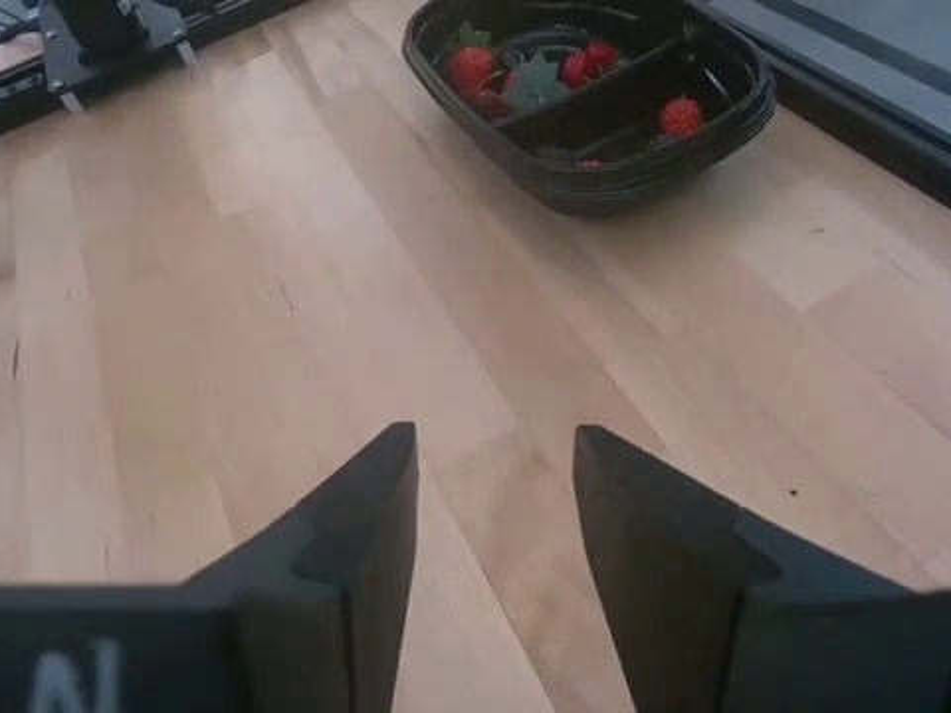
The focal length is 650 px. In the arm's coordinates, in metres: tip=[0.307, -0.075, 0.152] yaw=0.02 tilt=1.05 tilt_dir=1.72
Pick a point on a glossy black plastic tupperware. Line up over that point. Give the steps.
Glossy black plastic tupperware: at (692, 60)
Going straight down, the gripper lands at: (569, 679)
Error right in the picture ≈ 0.111 m
Error up in the picture ≈ 0.321 m
Picture right, in the arm's axes = (cos(yaw), sin(yaw)) = (cos(0.02), sin(0.02)) = (1.000, 0.020)
Picture up, in the arm's axes = (-sin(yaw), cos(yaw)) = (-0.020, 1.000)
Move = error right × picture right + error up × picture up = 0.111 × (1.000, 0.020) + 0.321 × (-0.020, 1.000) = (0.105, 0.323) m
New position = tip + move = (0.307, -0.075) + (0.105, 0.323) = (0.412, 0.248) m
Length of the move = √(0.105² + 0.323²) = 0.340 m
Already lined up (within 0.02 m)? 0.340 ≥ 0.02, so no
